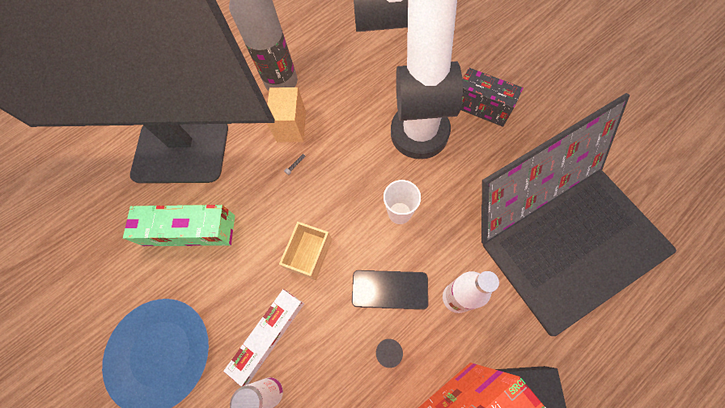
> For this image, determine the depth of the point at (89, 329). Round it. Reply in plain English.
In camera coordinates, the point at (89, 329) has a depth of 0.76 m.
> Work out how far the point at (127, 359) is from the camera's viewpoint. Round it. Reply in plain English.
The camera sees the point at (127, 359) at a depth of 0.73 m.
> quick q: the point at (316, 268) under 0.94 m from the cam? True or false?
True.
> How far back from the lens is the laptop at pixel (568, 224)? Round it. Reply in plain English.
Seen from the camera, the laptop at pixel (568, 224) lies at a depth of 0.77 m.
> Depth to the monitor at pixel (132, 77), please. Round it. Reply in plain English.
The monitor at pixel (132, 77) lies at roughly 0.63 m from the camera.
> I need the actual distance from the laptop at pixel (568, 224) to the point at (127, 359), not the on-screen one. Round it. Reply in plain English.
The distance of the laptop at pixel (568, 224) from the point at (127, 359) is about 0.94 m.
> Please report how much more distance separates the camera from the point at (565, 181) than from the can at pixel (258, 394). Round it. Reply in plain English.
The difference in camera distance, the point at (565, 181) minus the can at pixel (258, 394), is 0.18 m.
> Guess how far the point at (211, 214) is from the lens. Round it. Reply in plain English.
Looking through the camera, the point at (211, 214) is about 0.76 m away.
